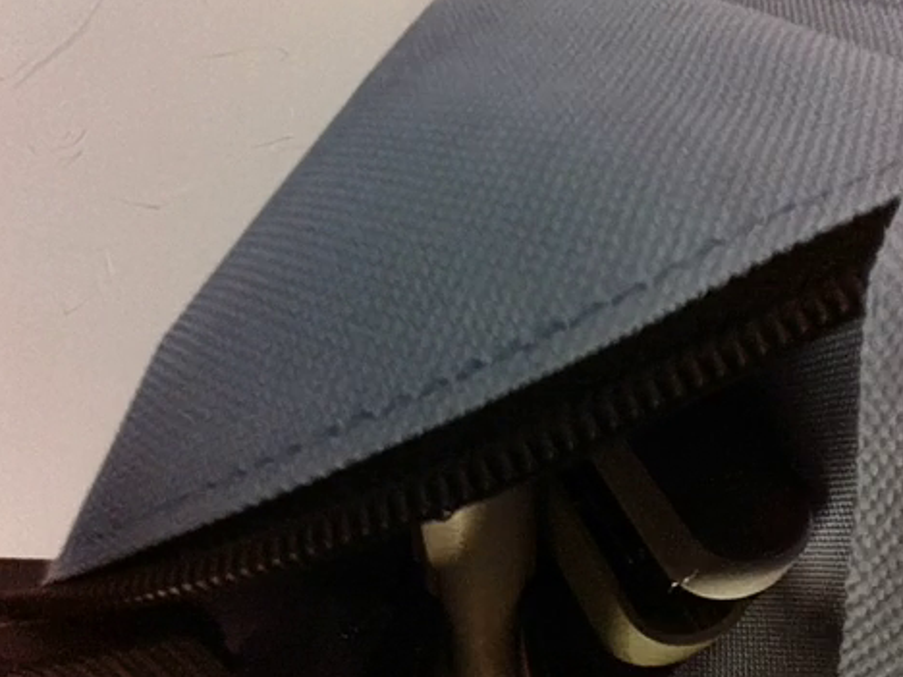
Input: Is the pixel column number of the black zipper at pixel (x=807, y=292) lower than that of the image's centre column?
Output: no
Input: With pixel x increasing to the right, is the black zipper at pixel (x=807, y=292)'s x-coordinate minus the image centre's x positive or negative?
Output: positive
